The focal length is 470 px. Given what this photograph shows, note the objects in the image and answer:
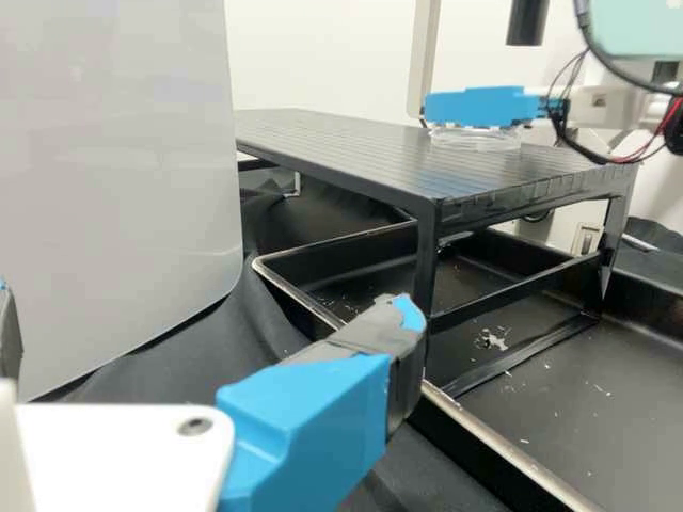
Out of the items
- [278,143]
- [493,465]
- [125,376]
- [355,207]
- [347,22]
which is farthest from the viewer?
[347,22]

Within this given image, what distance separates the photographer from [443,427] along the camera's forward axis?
28.2 cm

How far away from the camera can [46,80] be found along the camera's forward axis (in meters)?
0.290

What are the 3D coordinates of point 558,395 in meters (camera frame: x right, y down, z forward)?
(0.160, 0.100, 0.353)

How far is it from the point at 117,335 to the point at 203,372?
72mm

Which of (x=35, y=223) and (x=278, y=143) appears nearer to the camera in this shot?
(x=35, y=223)

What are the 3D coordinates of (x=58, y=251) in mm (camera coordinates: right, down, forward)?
(-184, -4, 317)

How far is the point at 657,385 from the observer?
365 millimetres

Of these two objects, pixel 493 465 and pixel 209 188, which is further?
pixel 209 188

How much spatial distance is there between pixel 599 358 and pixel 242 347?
29.1cm

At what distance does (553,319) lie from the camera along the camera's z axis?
0.456 m

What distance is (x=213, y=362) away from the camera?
370 millimetres

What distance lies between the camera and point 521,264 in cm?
53.4

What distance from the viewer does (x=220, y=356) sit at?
0.376 metres

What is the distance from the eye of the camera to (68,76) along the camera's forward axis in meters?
0.299

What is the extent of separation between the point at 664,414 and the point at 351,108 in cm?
93.8

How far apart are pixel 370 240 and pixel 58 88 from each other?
338mm

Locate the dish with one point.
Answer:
(475, 138)
